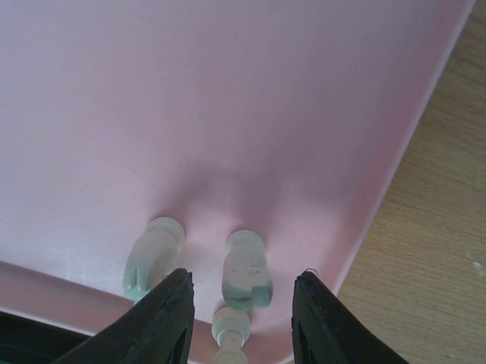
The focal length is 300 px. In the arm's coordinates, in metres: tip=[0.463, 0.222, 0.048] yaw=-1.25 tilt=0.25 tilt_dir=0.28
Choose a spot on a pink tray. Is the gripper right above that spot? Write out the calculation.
Pink tray: at (263, 117)
Where the gripper would land: (246, 286)
Offset right in the image ≈ 0.006 m
Offset up in the image ≈ 0.054 m
Image right, in the arm's axes = (cos(yaw), sin(yaw)) = (cos(-1.25), sin(-1.25)) = (0.315, -0.949)
Image up, in the arm's axes = (-sin(yaw), cos(yaw)) = (0.949, 0.315)
Move = offset right × image right + offset up × image up = 0.006 × (0.315, -0.949) + 0.054 × (0.949, 0.315) = (0.053, 0.011) m
New position = tip + move = (0.463, 0.222) + (0.053, 0.011) = (0.516, 0.233) m
Length of the move = √(0.053² + 0.011²) = 0.054 m
Lined up (within 0.02 m)? 0.054 ≥ 0.02, so no
